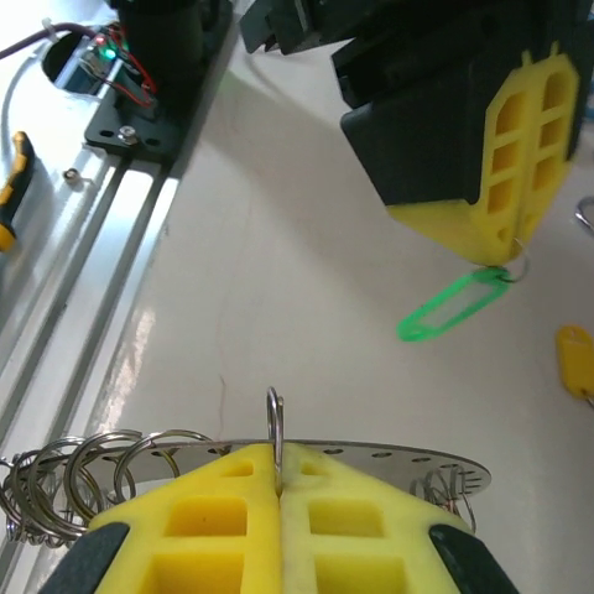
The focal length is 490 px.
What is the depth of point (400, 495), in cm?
7.1
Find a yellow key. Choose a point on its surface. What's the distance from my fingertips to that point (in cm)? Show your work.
Where the fingertips would meet: pixel (279, 470), depth ~ 9.4 cm
Yellow key: pixel (581, 378), depth ~ 28.5 cm
Forward = object depth - fingertip depth = 28.5 - 9.4 = 19.1 cm
Right of the fingertips ~ 18.1 cm
Down from the fingertips ~ 1.4 cm
Straight-line distance = sqrt(forward**2 + right**2 + down**2) = sqrt(19.1**2 + 18.1**2 + 1.4**2) = 26.4 cm
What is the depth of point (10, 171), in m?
0.34
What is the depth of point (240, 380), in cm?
27.9
